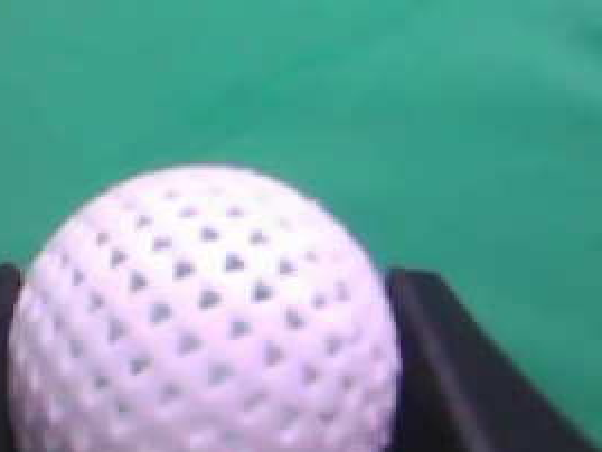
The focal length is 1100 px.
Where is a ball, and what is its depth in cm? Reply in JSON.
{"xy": [207, 347], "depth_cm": 9.0}
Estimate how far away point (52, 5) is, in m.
0.39
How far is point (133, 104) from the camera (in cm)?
36.8
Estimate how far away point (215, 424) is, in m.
0.09
